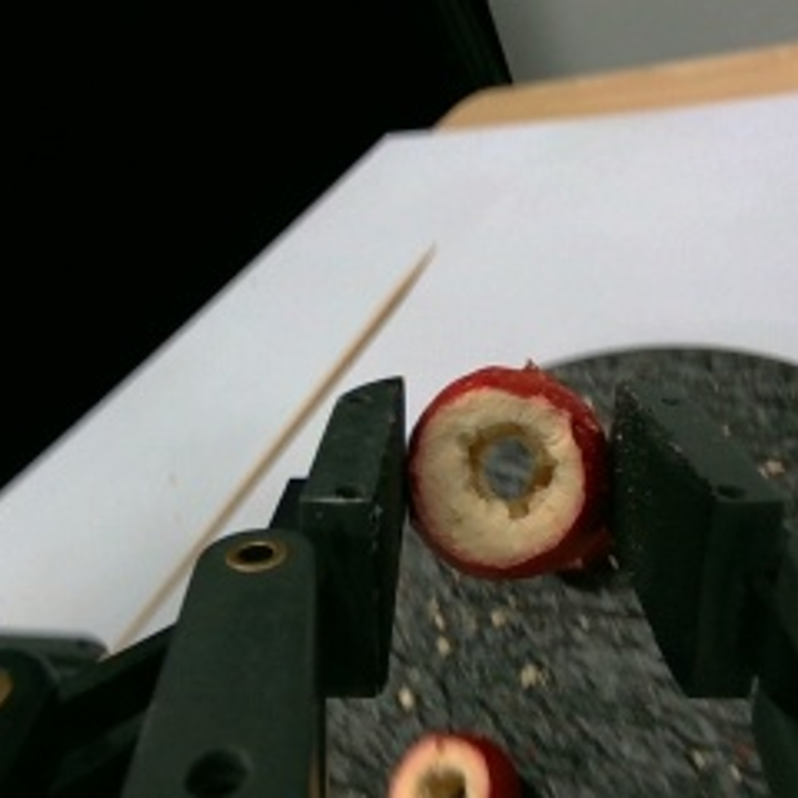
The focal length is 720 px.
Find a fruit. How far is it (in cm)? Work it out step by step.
Pixel: (507, 523)
Endpoints: (508, 367), (508, 576)
Size in pixels = 576 - 367 = 209 px
Actual size ~ 2.5 cm
Distance = focal length * actual size / size in pixels = 720 * 2.5 / 209 = 8.6 cm
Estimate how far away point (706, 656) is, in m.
0.076
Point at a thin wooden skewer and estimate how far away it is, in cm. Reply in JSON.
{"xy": [397, 297], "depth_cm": 41.1}
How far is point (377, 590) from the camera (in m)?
0.076
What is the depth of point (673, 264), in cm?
31.0
